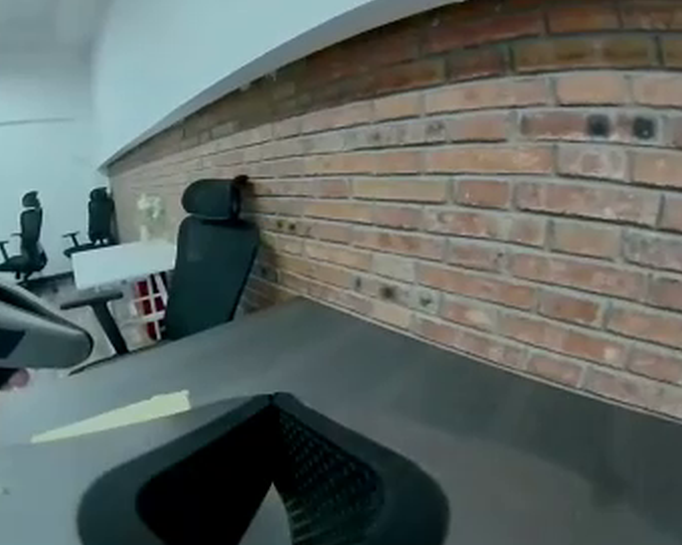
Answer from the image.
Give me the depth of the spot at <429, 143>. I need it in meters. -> approx. 0.581 m
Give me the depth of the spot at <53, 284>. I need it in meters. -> approx. 2.674 m
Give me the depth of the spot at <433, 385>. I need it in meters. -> approx. 0.544 m
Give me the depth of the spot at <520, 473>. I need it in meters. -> approx. 0.357 m
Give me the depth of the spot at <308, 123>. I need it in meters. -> approx. 0.763 m
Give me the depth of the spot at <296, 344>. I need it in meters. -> approx. 0.667 m
